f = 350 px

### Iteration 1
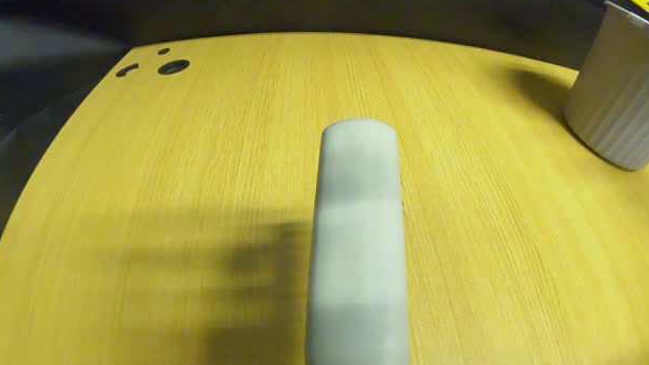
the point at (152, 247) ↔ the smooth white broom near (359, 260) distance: 23.2 centimeters
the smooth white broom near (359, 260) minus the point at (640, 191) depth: -24.1 centimeters
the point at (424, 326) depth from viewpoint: 23.3 centimeters

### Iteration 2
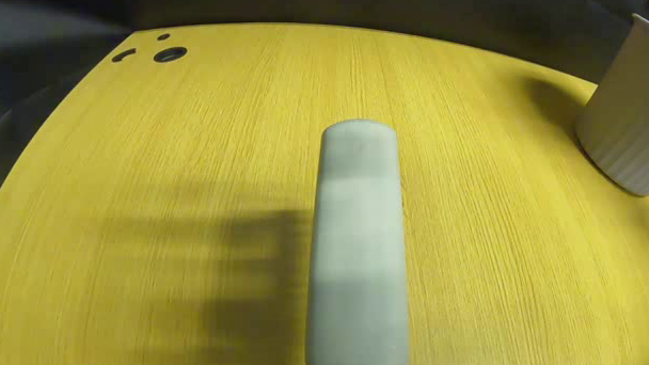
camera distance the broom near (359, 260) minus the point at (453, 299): -13.0 centimeters
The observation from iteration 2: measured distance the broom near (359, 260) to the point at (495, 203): 26.1 centimeters
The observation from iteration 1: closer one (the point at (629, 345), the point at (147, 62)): the point at (629, 345)
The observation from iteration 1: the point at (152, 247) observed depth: 27.3 centimeters
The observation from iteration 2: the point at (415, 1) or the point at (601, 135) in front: the point at (601, 135)
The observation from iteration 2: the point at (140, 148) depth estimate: 33.5 centimeters
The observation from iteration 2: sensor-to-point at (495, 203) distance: 32.0 centimeters
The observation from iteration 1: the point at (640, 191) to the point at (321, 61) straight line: 55.8 centimeters
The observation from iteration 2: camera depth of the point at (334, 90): 42.5 centimeters
